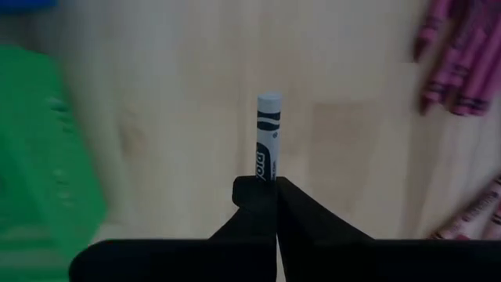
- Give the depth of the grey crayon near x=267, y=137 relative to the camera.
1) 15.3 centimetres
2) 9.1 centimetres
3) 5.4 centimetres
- 2
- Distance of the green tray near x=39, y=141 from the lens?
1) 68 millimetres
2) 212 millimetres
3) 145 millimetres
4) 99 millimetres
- 3
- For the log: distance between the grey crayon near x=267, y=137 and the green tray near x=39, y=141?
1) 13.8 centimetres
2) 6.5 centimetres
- 1
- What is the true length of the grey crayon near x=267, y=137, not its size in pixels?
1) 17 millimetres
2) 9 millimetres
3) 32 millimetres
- 3
